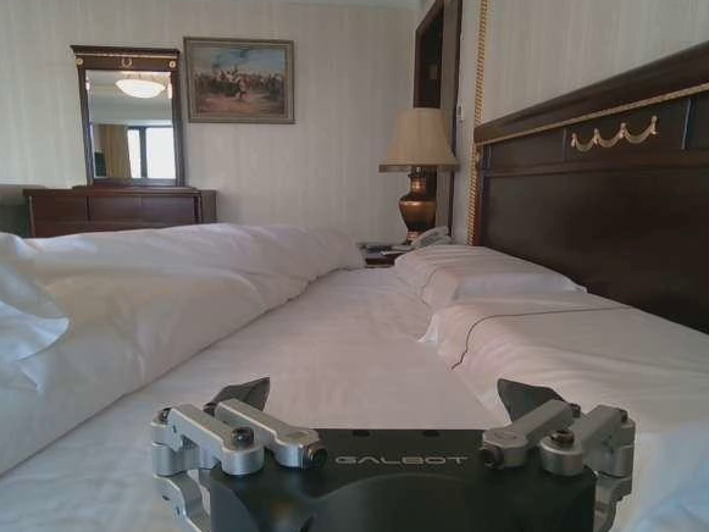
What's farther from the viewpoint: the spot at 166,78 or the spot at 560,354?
spot at 166,78

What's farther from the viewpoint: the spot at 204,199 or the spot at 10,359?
spot at 204,199

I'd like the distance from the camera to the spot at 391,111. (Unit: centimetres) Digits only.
370

